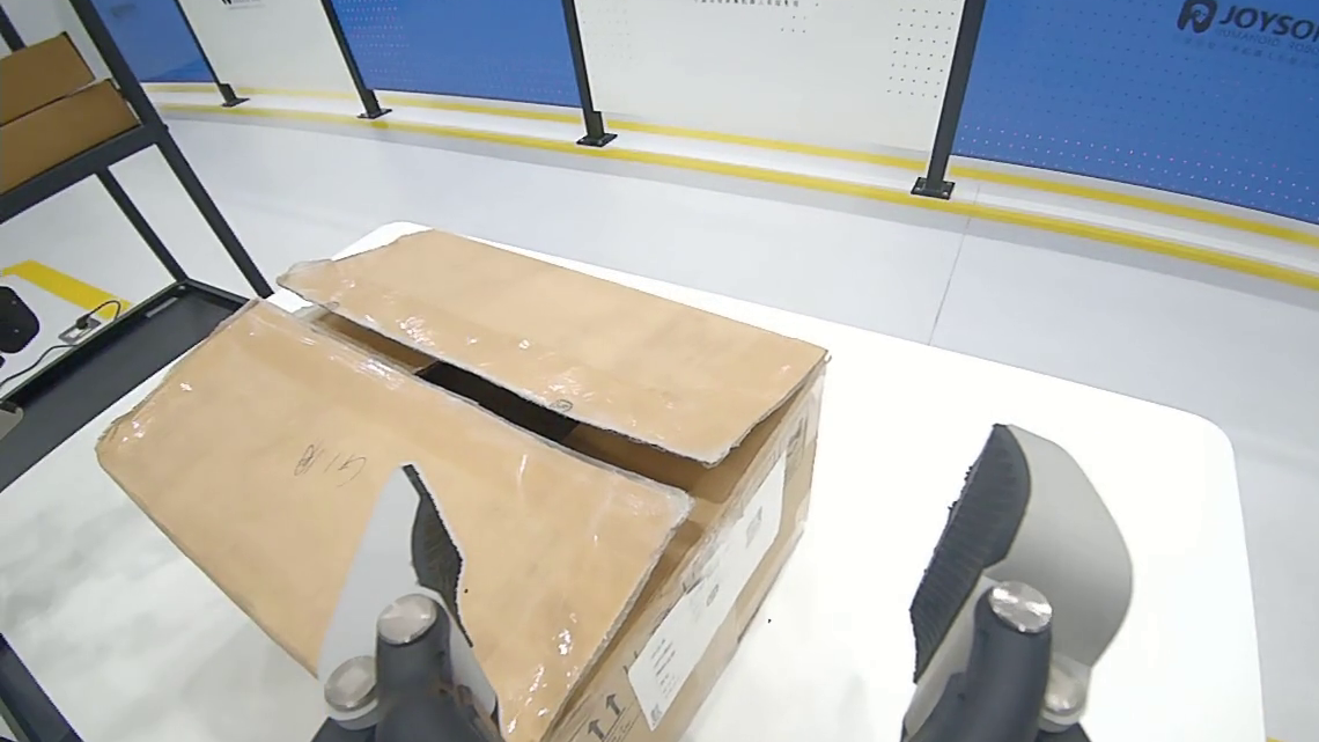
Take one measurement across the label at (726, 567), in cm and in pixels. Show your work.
Actual size ≈ 12.2 cm
Endpoints: (639, 703), (784, 478)
Apparent size = √((784 - 639)² + (703 - 478)²) = 268 px
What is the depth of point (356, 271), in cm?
33.2
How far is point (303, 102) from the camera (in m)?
2.917
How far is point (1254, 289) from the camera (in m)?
1.625
